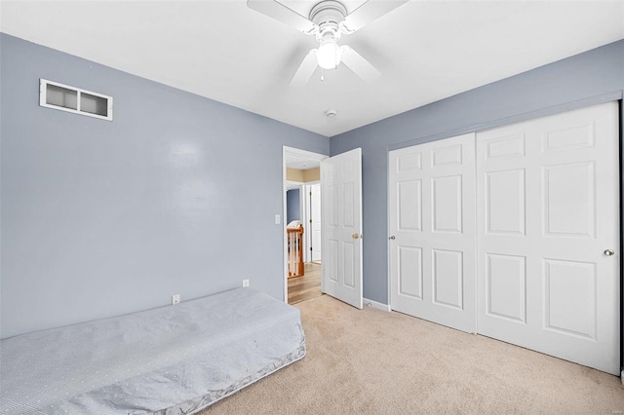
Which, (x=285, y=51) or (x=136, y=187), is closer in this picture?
(x=285, y=51)

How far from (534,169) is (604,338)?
136cm

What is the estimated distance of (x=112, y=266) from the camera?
2082mm

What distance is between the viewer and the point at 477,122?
2.48 meters

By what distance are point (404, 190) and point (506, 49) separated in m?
1.56

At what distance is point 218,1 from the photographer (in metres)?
1.44

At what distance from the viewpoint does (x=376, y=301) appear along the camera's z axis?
333cm

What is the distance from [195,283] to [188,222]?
24.3 inches

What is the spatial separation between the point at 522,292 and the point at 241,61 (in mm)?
3111

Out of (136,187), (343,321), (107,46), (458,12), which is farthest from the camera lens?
(343,321)

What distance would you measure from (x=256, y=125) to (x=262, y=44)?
1314mm

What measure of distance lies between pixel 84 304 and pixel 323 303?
249cm

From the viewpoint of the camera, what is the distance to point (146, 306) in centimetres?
224

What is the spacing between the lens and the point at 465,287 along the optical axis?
2.58 metres

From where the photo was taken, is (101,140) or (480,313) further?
(480,313)

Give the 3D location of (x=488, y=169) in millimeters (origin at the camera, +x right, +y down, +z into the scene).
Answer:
(1706, -362, 2447)

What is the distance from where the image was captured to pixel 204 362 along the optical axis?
1.62 metres

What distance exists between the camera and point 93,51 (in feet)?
6.22

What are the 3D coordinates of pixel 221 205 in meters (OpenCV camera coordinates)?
(-0.98, -0.03, 2.76)

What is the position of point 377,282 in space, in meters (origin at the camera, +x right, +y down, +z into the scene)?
(0.86, 0.99, 3.33)

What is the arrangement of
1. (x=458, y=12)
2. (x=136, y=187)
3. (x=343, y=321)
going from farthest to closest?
(x=343, y=321) > (x=136, y=187) > (x=458, y=12)

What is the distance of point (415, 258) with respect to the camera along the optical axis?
2.96 meters

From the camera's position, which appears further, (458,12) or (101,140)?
(101,140)
